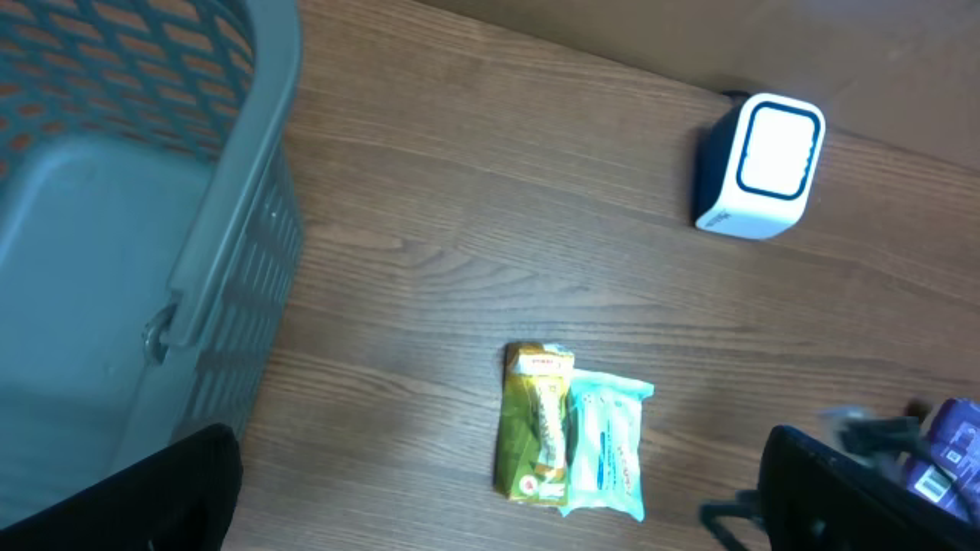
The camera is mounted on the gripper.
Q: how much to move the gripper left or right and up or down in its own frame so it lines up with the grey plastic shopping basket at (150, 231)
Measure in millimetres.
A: 292 millimeters left, then 79 millimeters down
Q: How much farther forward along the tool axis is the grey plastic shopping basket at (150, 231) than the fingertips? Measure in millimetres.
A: 324 millimeters
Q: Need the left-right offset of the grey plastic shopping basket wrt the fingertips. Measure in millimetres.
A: 292 millimeters left
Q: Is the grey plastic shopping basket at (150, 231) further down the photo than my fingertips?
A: no
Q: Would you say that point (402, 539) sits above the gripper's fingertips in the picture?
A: no
